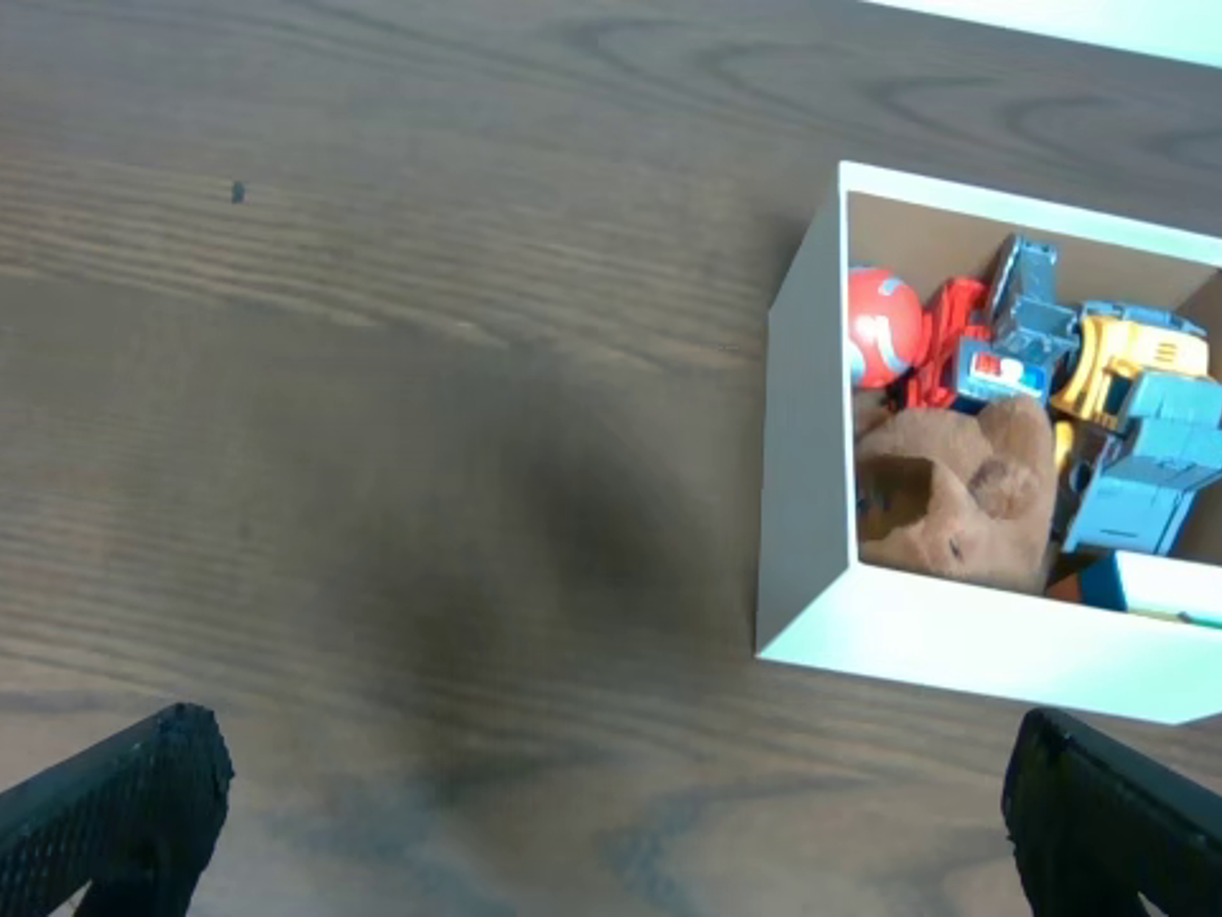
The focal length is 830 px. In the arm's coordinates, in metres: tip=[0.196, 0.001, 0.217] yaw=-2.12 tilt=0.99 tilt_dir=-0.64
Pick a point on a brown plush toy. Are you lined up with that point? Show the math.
Brown plush toy: at (958, 469)
Going straight down, the gripper lands at: (509, 874)
Gap right in the picture ≈ 0.151 m
Gap up in the picture ≈ 0.131 m
Picture right, in the arm's axes = (cos(yaw), sin(yaw)) = (cos(-2.12), sin(-2.12)) = (-0.522, -0.853)
Picture up, in the arm's axes = (-sin(yaw), cos(yaw)) = (0.853, -0.522)
Move = gap right · picture right + gap up · picture up = 0.151 · (-0.522, -0.853) + 0.131 · (0.853, -0.522) = (0.033, -0.197) m
Target = tip + move = (0.196, 0.001) + (0.033, -0.197) = (0.229, -0.196) m
Length of the move = √(0.033² + (-0.197)²) = 0.200 m
Lined up (within 0.02 m)? 0.200 ≥ 0.02, so no
